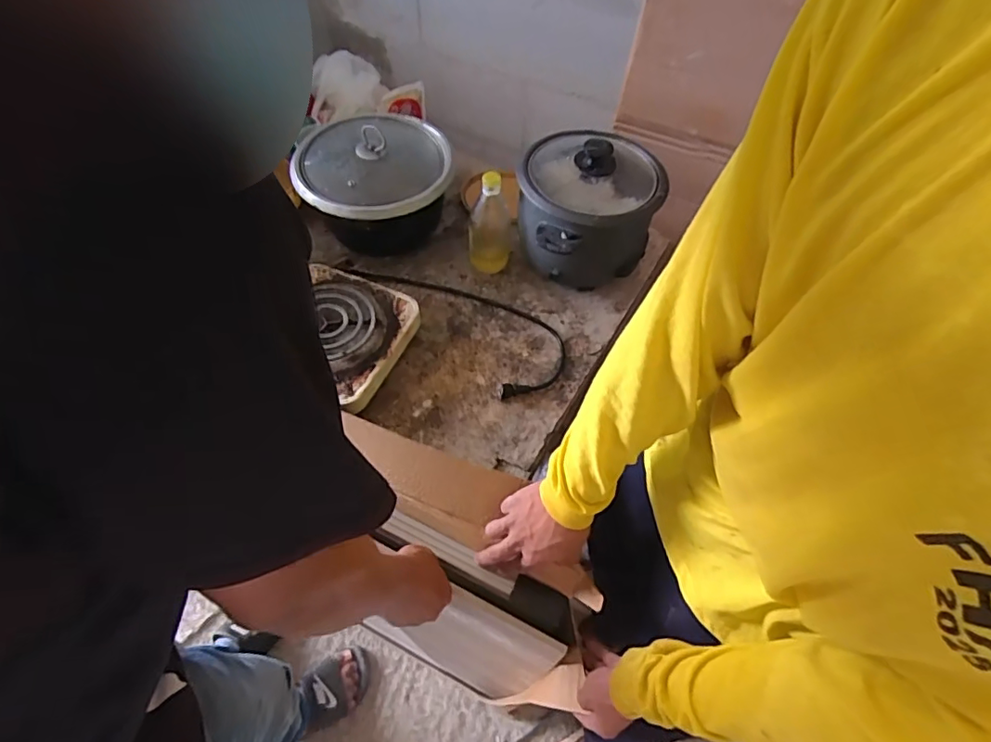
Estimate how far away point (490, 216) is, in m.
0.782
